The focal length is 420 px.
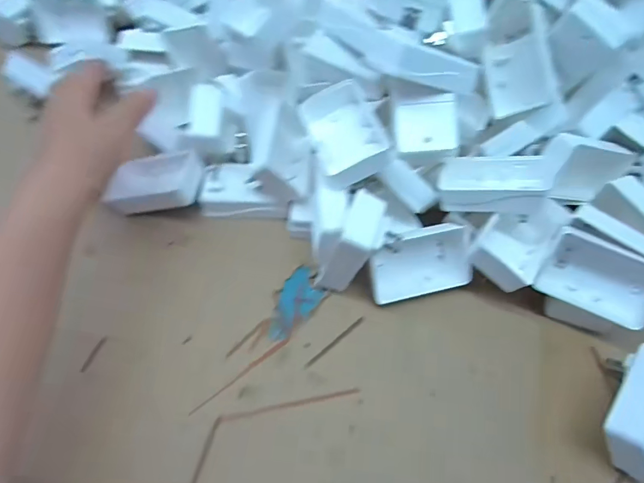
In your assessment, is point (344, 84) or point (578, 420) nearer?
point (578, 420)

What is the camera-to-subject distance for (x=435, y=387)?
33.2cm

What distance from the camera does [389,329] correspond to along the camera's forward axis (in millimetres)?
359

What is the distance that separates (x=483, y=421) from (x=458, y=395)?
2.6 centimetres

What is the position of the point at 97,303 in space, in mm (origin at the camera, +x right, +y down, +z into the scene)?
(-195, 56, 390)

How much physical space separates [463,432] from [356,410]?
0.272 feet

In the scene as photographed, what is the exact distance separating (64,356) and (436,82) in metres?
0.371

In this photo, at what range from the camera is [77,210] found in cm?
34.8

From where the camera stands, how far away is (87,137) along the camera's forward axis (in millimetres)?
354

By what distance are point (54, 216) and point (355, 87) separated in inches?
10.13

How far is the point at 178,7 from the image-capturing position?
0.559 metres

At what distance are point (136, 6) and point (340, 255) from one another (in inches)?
20.19

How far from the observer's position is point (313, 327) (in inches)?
14.35

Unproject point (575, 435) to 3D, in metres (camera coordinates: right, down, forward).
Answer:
(0.195, 0.149, 0.305)

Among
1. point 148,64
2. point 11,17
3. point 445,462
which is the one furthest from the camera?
point 11,17

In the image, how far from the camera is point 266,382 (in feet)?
1.111

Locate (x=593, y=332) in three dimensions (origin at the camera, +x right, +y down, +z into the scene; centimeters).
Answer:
(23.9, 8.0, 34.9)

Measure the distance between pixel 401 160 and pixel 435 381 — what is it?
0.616ft

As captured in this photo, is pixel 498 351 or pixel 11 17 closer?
pixel 498 351

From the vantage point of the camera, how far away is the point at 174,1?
0.558 metres

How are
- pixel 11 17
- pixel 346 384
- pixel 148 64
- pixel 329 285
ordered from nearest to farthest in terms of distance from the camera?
1. pixel 346 384
2. pixel 329 285
3. pixel 148 64
4. pixel 11 17

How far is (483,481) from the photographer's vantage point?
291 millimetres

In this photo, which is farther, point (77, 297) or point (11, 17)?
point (11, 17)
